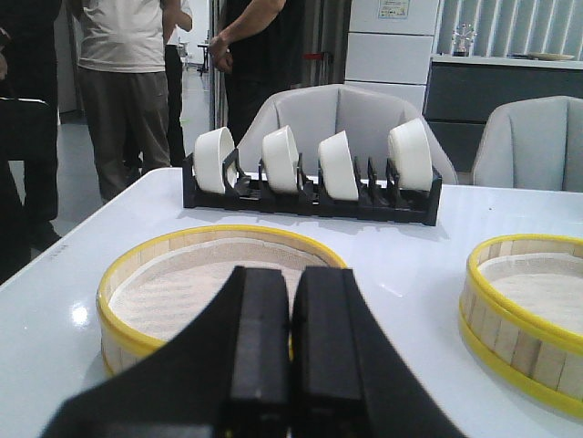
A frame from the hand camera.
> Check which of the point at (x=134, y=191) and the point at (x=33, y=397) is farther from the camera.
The point at (x=134, y=191)
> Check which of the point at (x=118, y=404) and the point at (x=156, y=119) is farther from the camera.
The point at (x=156, y=119)
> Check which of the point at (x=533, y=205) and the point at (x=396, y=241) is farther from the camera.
The point at (x=533, y=205)
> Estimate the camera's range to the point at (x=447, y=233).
67.4 cm
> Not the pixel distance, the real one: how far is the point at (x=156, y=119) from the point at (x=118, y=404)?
227.8 cm
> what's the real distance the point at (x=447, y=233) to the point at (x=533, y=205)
24.4 cm
